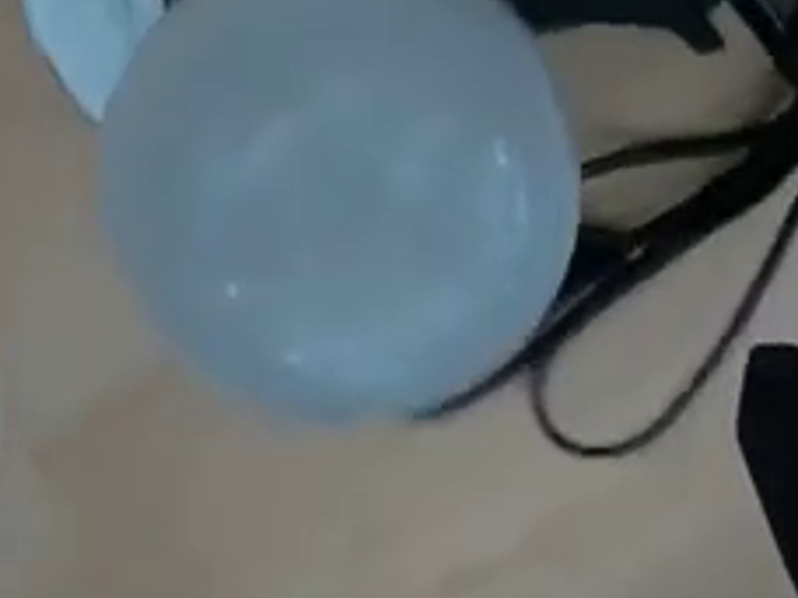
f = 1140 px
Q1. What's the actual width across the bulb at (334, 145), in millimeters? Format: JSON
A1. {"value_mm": 59}

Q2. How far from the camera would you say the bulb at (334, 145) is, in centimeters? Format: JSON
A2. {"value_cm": 13.0}

